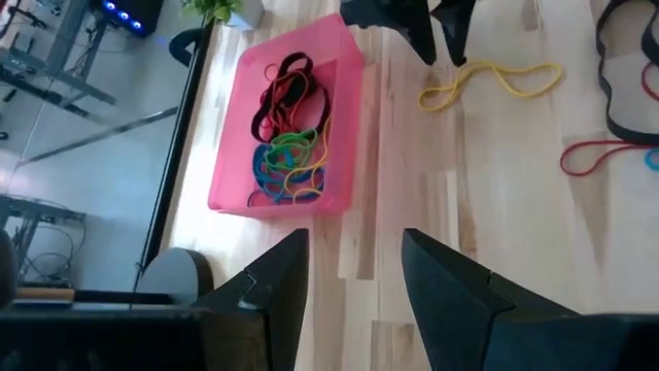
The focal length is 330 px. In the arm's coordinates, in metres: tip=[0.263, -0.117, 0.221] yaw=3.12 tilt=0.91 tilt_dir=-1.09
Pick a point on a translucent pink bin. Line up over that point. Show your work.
Translucent pink bin: at (323, 39)
Spot straight below the gripper: (485, 302)
Error right in the picture ≈ -0.142 m
Error up in the picture ≈ 0.351 m
Picture right, in the arm's axes = (cos(yaw), sin(yaw)) = (cos(3.12), sin(3.12)) = (-1.000, 0.022)
Picture up, in the arm's axes = (-sin(yaw), cos(yaw)) = (-0.022, -1.000)
Move = error right × picture right + error up × picture up = -0.142 × (-1.000, 0.022) + 0.351 × (-0.022, -1.000) = (0.134, -0.354) m
Target = tip + move = (0.263, -0.117) + (0.134, -0.354) = (0.397, -0.471) m
Length of the move = √(0.134² + (-0.354)²) = 0.379 m
Lined up to begin with (within 0.02 m)? 0.379 ≥ 0.02, so no
